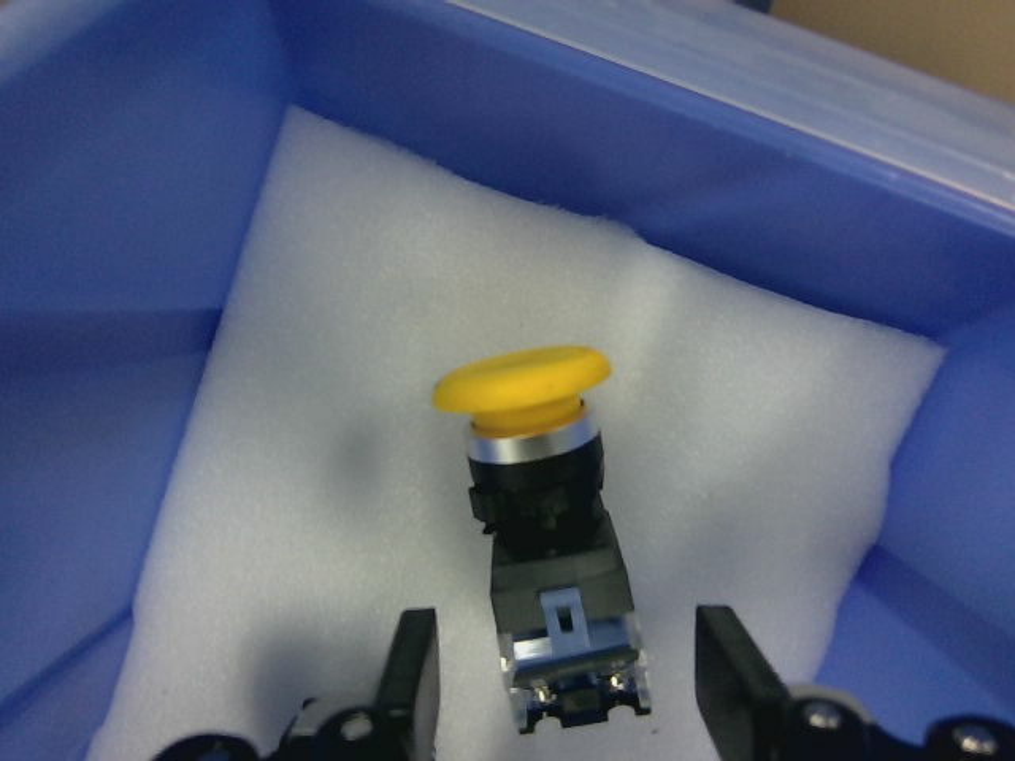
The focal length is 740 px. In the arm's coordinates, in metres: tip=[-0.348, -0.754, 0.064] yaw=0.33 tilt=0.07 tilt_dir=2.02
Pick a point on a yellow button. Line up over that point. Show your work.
Yellow button: at (533, 458)
Where the gripper would land: (565, 645)
Offset right in the image ≈ -0.006 m
Offset up in the image ≈ 0.042 m
Image right, in the arm's axes = (cos(yaw), sin(yaw)) = (cos(0.33), sin(0.33)) = (0.946, 0.324)
Image up, in the arm's axes = (-sin(yaw), cos(yaw)) = (-0.324, 0.946)
Move = offset right * image right + offset up * image up = -0.006 * (0.946, 0.324) + 0.042 * (-0.324, 0.946) = (-0.019, 0.038) m
Goal = tip + move = (-0.348, -0.754) + (-0.019, 0.038) = (-0.367, -0.716) m
Length of the move = sqrt((-0.019)^2 + 0.038^2) = 0.042 m
Lined up to begin with (within 0.02 m)? 0.042 >= 0.02, so no
